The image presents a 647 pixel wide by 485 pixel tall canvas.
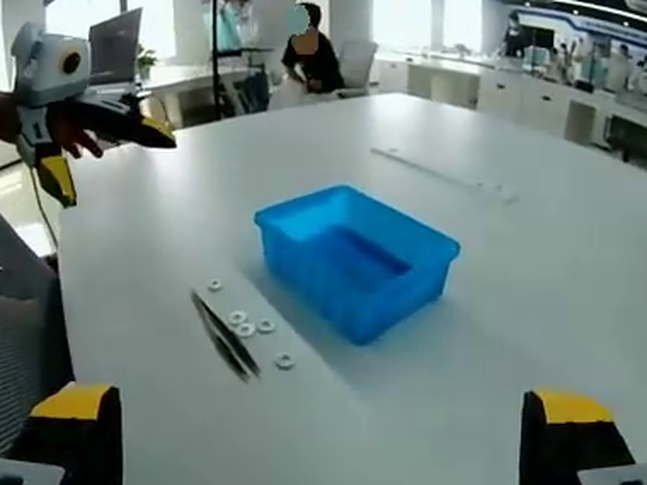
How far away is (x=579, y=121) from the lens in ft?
6.89

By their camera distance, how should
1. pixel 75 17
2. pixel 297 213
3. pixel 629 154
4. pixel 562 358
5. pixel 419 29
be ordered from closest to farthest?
pixel 562 358, pixel 297 213, pixel 629 154, pixel 75 17, pixel 419 29

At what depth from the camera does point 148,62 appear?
8.595 feet

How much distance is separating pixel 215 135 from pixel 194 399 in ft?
2.35

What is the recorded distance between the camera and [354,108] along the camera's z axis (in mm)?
1040

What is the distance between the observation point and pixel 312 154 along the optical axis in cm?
66.3

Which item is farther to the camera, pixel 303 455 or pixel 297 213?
pixel 297 213

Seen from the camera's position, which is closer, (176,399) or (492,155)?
(176,399)

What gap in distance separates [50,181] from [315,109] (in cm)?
88.4

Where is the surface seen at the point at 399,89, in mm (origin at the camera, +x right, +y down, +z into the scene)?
(725, -1463, 3169)

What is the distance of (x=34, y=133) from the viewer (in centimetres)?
24.2

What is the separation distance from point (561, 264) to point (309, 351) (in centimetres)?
30.6

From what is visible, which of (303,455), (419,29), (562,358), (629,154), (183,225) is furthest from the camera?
(419,29)

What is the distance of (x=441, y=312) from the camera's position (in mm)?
304

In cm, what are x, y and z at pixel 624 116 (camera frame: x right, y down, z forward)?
(255.8, -104.8, 211.9)

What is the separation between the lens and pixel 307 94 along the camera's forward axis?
8.155 feet

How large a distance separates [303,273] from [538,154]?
0.70 m

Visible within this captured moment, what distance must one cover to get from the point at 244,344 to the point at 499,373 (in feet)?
0.67

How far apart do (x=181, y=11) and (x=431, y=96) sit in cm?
286.5

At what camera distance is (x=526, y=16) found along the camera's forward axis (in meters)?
4.20

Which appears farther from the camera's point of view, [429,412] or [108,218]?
[108,218]

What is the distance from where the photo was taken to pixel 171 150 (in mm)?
718

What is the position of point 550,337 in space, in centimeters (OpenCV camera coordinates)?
(20.1, 8.6, 26.6)
